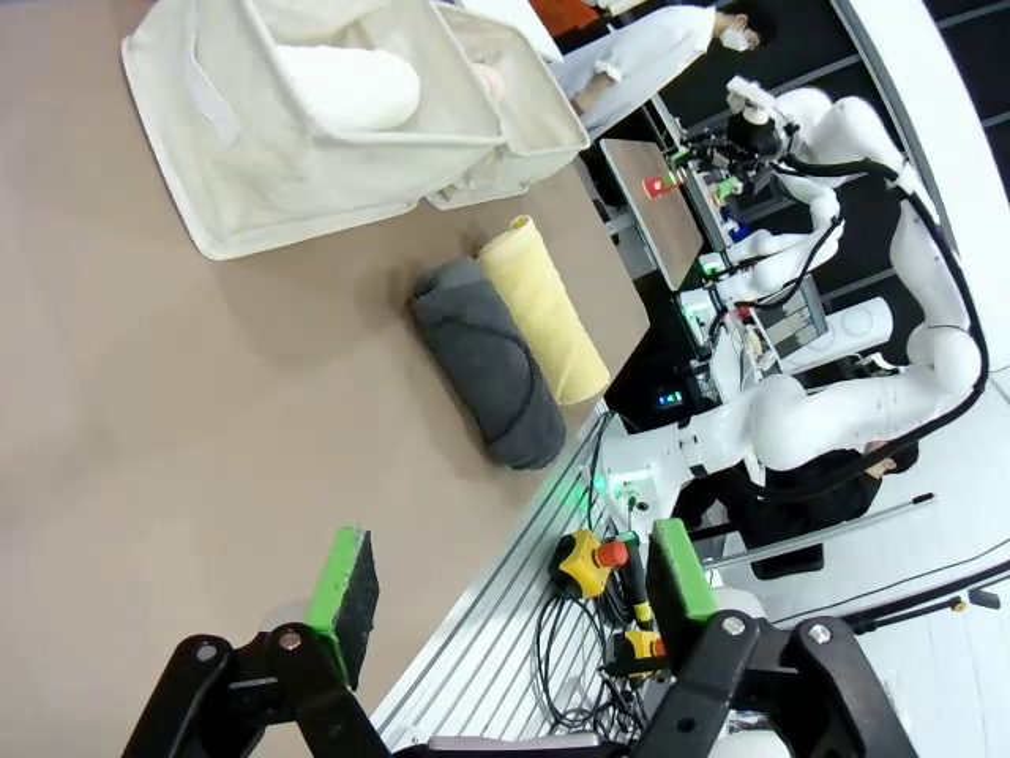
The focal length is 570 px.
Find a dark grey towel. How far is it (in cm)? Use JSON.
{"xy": [475, 340], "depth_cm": 49.9}
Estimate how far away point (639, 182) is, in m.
2.04
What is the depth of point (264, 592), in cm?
31.7
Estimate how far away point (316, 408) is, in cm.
40.2
